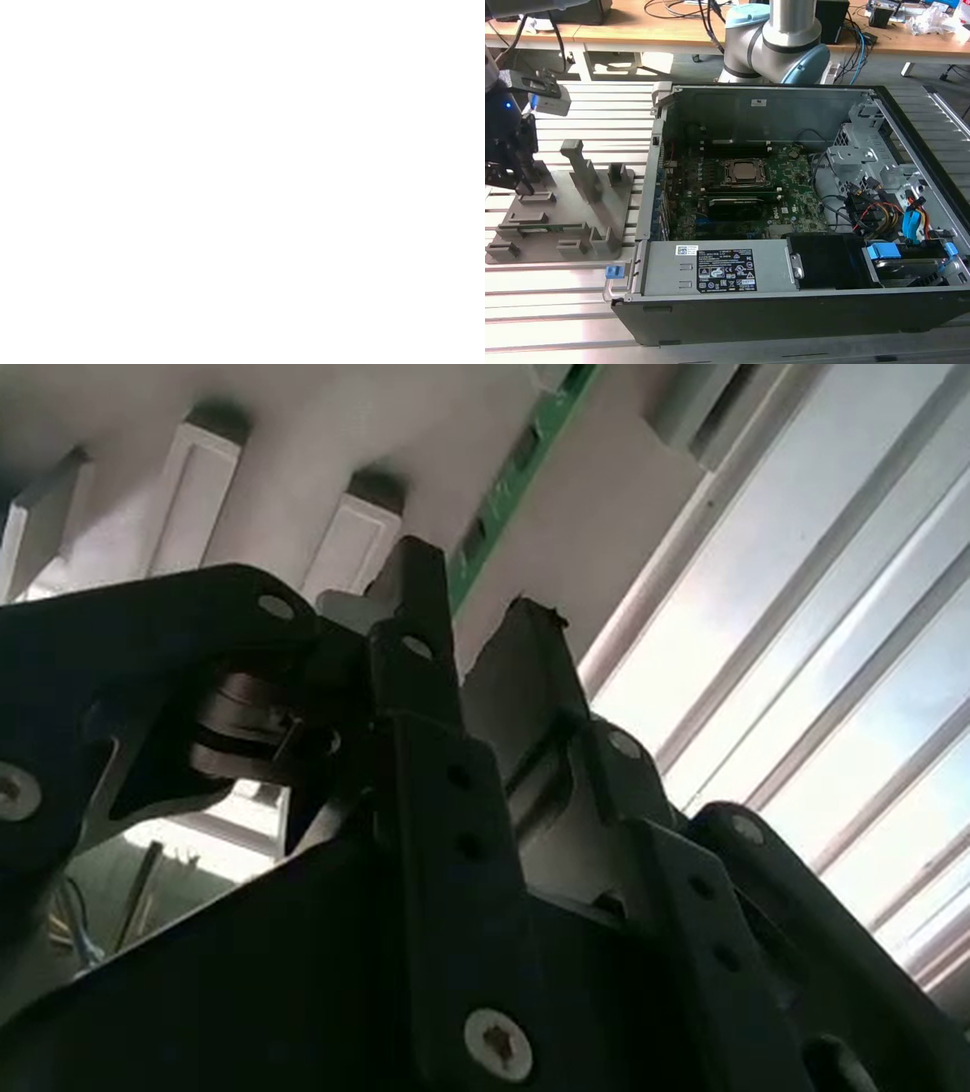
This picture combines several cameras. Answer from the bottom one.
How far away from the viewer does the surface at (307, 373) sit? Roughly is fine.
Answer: Estimated at 22 centimetres.
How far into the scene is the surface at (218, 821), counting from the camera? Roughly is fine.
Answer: I'd estimate 33 centimetres.
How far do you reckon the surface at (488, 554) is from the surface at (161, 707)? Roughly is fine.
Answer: Just about 16 centimetres.
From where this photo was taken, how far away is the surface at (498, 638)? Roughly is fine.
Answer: It's roughly 15 centimetres from the lens.
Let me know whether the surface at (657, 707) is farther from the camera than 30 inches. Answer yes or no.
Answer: No.
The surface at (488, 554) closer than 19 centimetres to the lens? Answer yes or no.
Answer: No.
